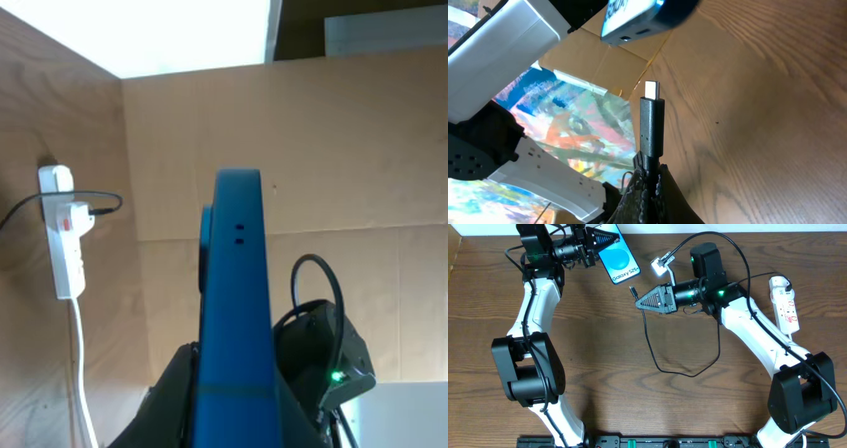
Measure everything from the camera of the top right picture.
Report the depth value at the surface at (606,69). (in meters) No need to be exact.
Roughly 0.83 m.
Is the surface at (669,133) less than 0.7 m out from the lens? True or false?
True.
